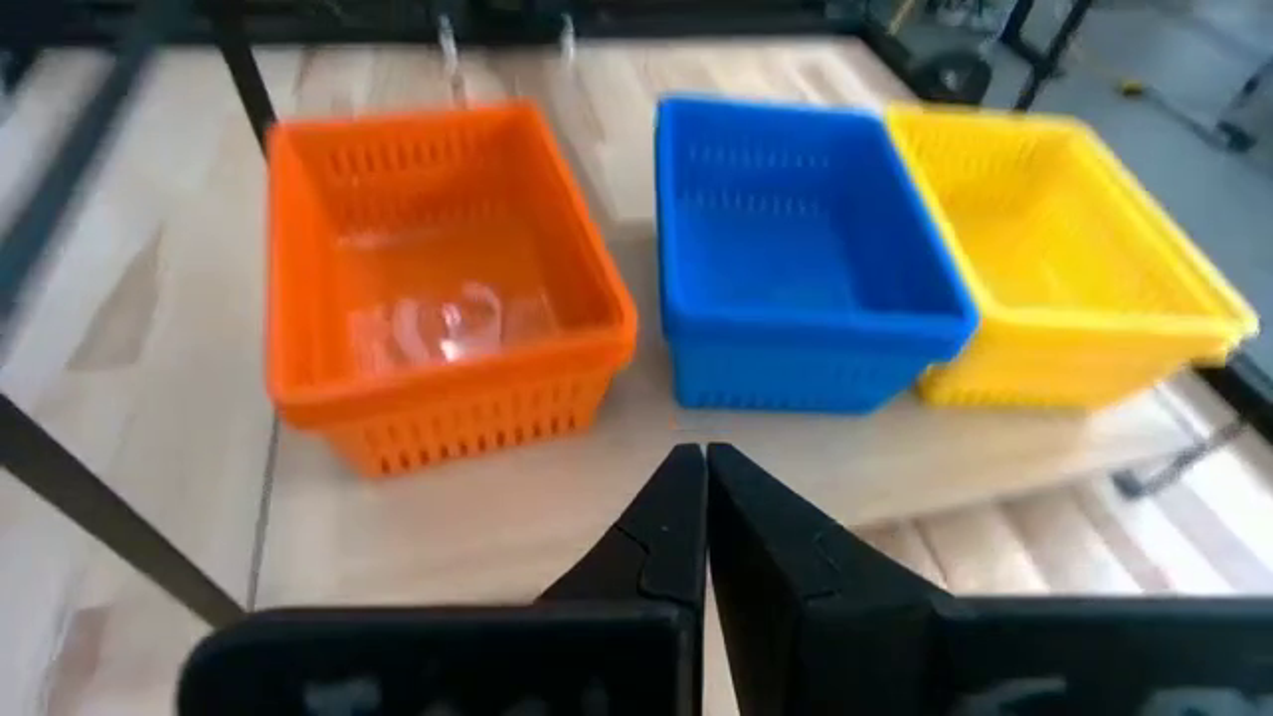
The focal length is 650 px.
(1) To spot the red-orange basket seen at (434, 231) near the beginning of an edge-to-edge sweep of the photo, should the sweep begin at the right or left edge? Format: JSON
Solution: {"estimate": "left"}
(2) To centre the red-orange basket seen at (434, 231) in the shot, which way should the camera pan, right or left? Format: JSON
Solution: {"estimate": "left"}
